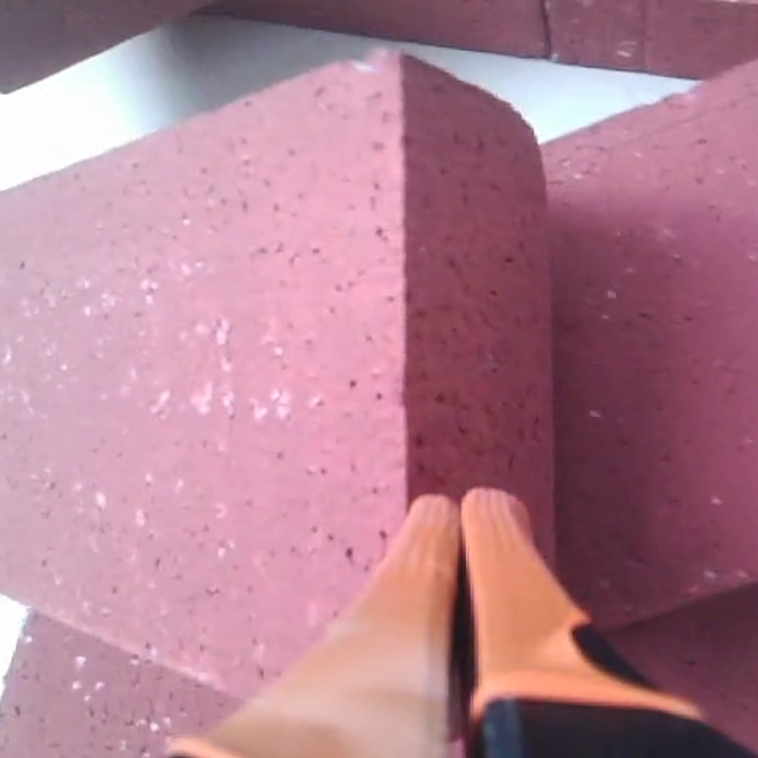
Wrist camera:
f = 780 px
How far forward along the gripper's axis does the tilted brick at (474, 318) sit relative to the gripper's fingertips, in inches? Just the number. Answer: 1.5
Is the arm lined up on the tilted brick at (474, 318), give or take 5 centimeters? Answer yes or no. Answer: Yes
